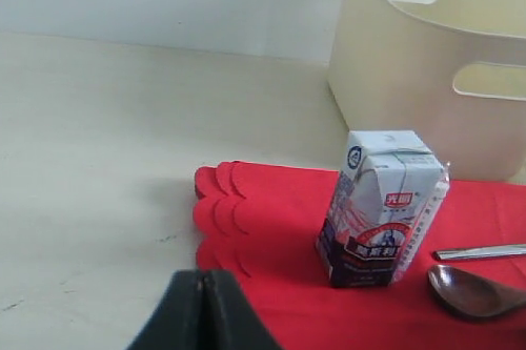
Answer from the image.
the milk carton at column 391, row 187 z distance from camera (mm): 296
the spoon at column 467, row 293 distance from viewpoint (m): 0.351
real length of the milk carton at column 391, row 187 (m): 0.106
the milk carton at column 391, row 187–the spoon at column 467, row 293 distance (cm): 11.5
